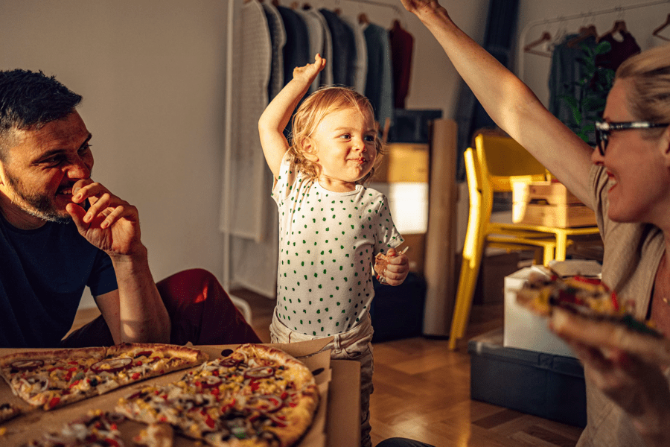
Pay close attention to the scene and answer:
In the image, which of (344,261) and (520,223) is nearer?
(344,261)

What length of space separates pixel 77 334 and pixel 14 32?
2.06 meters

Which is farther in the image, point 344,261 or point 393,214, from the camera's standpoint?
point 393,214

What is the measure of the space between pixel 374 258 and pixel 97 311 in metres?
2.27

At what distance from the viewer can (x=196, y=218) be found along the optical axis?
3.46 m

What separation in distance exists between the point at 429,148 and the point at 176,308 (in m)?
1.81

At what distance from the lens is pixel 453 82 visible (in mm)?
4633

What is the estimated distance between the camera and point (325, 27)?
9.30 ft

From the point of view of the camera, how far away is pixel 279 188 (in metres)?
1.37

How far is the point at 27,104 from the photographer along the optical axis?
1.15 meters

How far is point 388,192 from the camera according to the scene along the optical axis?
9.12ft

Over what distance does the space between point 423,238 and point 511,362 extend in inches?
40.5

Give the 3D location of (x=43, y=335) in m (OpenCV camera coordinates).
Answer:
(-0.71, 0.27, 1.34)

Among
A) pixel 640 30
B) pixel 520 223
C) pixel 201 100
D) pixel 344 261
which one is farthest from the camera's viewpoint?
pixel 640 30

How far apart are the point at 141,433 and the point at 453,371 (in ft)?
6.04

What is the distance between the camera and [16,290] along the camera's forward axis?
1.28 meters

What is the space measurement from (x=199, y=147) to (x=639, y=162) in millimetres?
2927

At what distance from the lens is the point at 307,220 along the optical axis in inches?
50.6

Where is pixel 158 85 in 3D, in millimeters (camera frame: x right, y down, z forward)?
(-1038, -810, 3203)

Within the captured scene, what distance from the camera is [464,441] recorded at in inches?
67.4

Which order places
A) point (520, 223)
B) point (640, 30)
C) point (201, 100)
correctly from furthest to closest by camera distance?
point (640, 30), point (201, 100), point (520, 223)

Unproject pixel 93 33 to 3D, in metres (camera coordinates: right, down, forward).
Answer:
(-1.31, -1.02, 2.95)

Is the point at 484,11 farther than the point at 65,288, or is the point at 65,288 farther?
the point at 484,11
